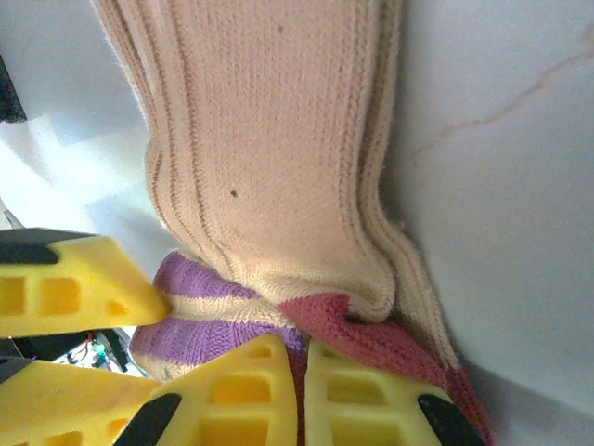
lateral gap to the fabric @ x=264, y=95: left 0.7 cm
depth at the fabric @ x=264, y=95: 6.8 cm
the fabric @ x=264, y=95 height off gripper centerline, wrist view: up 6.3 cm
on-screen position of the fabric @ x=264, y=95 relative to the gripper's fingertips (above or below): above
